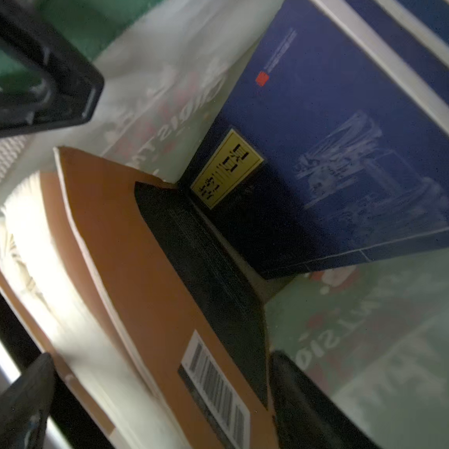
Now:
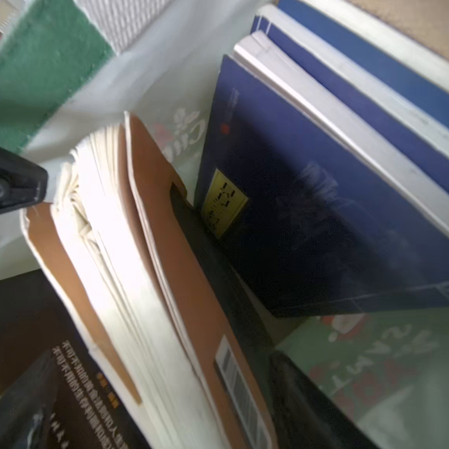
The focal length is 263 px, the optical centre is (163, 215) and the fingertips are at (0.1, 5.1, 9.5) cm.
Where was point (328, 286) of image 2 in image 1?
[337, 241]
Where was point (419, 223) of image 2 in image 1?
out of view
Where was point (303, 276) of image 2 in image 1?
[310, 233]
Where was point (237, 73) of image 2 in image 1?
[301, 11]
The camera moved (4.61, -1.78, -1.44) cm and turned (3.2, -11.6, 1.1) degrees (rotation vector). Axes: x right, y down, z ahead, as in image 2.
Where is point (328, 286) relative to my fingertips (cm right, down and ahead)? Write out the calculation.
Same point in image 1: (337, 241)
Lens distortion: small
Corrected for the turn = (337, 241) rotated by (-3.2, 11.6, -1.1) degrees = (429, 258)
Parallax in x = 429 − 328 = 101 px
Pixels from centre = 429 − 163 = 266 px
Depth = (focal length × move right − pixels from centre × move ahead) ÷ parallax = (263 × 4.61 − 266 × (-1.44)) ÷ 101 = (1212.43 − (-383.04)) ÷ 101 = 1595.47 ÷ 101 = 15.8 cm
Right of the camera ≈ 9.9 cm
Down from the camera ≈ 4.0 cm
Offset = (right, down, depth) − fingertips = (9.9, 4.0, 15.8) − (0.1, 5.1, 9.5) = (9.8, -1.1, 6.3) cm
Between the fingers? no
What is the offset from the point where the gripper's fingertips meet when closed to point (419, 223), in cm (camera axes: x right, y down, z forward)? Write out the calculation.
Same point in image 1: out of view, so can't triangulate
Depth ≈ 9.6 cm
Right of the camera = (x − centre x) × depth ÷ focal length = (419 − 163) × 9.6 ÷ 263 = 9.3 cm
Down from the camera = (y − centre y) × depth ÷ focal length = (223 − 215) × 9.6 ÷ 263 = 0.3 cm
Offset = (right, down, depth) − fingertips = (9.3, 0.3, 9.6) − (0.1, 5.1, 9.5) = (9.2, -4.8, 0.1) cm
Between the fingers? no
